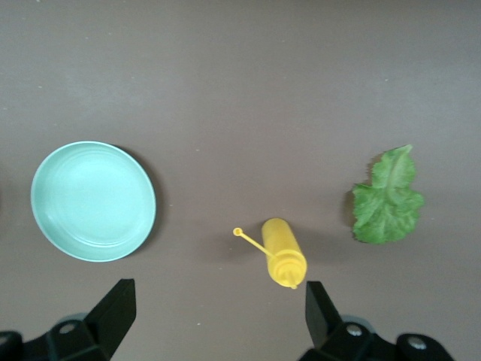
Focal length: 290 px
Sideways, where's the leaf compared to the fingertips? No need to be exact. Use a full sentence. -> The left/right displacement of the leaf relative to the tool tip is 10 inches right.
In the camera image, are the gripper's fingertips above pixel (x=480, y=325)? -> Yes.
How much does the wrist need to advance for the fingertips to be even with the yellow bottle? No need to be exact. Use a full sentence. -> The fingertips would draw even with the yellow bottle after a forward move of 7 inches.
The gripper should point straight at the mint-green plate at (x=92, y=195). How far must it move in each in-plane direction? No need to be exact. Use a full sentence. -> You point straight at the mint-green plate after moving 9 inches left and 0 inches up.
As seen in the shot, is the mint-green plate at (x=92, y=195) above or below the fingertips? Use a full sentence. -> In the shot, the mint-green plate at (x=92, y=195) is above the fingertips.
